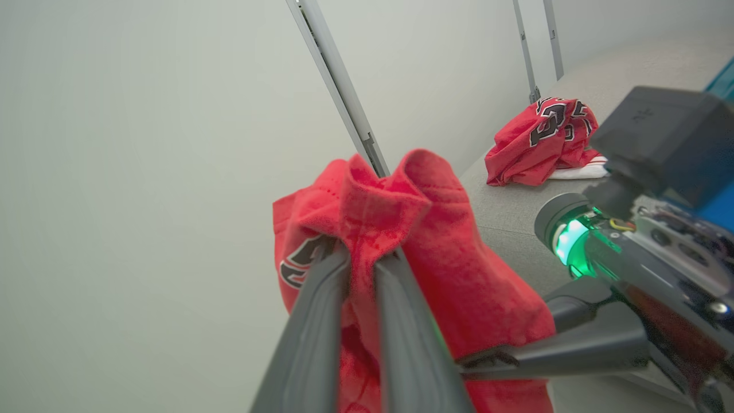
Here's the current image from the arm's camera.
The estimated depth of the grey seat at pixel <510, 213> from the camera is 19.6in.
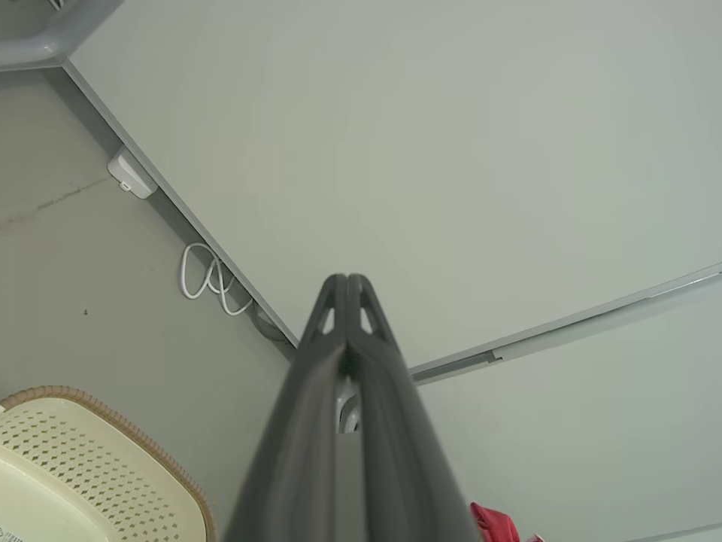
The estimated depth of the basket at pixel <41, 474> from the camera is 16.4in.
